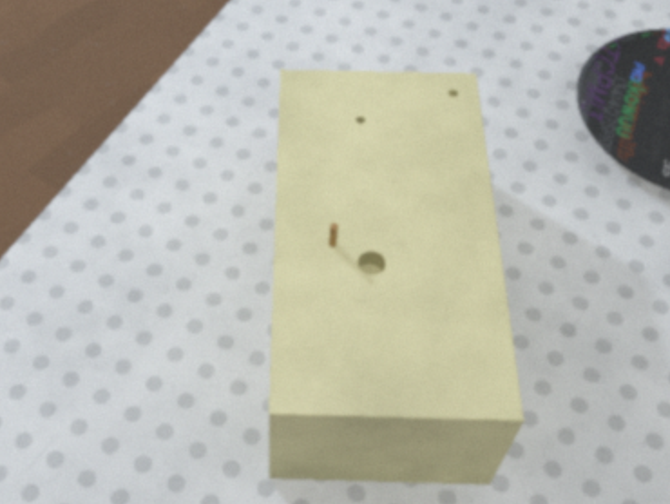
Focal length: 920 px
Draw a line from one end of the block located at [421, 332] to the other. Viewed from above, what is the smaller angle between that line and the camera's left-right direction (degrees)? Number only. 89
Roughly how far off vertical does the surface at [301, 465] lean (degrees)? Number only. 0
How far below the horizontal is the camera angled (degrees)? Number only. 56
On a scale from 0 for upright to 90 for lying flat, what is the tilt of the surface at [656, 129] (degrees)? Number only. 90
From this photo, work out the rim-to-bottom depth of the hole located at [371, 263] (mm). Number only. 12
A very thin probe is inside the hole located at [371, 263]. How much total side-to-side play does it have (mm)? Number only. 14
